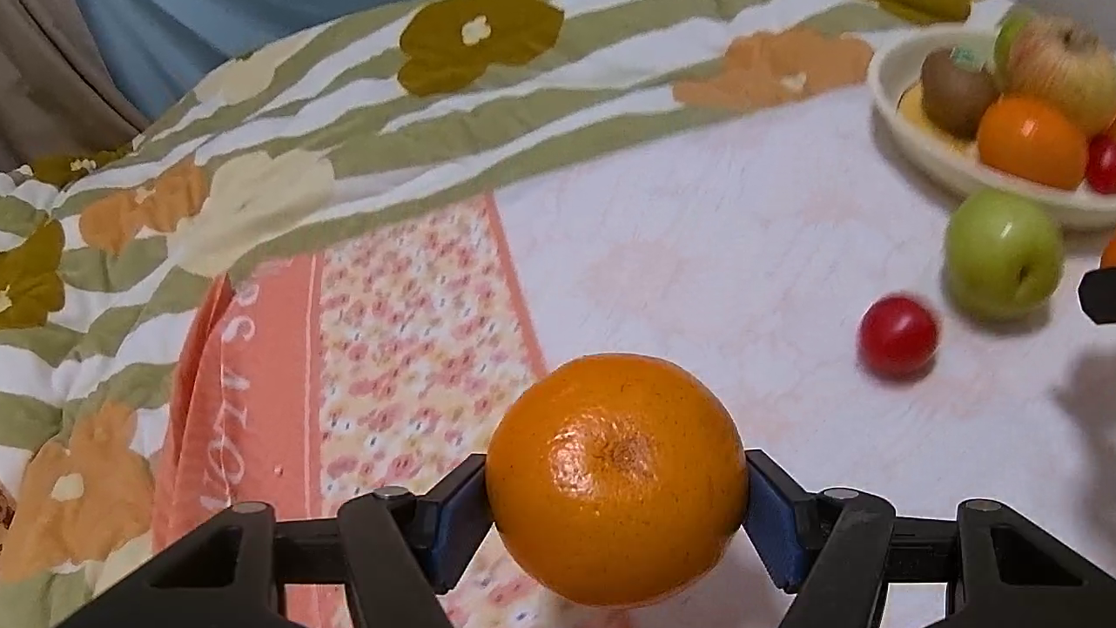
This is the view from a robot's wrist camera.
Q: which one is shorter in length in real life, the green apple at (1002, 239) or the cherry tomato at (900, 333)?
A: the cherry tomato
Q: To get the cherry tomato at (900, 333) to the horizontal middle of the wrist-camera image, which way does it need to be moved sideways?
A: left
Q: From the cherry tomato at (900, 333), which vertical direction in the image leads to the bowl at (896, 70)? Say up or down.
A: up
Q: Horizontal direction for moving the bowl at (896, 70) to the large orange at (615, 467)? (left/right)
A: left
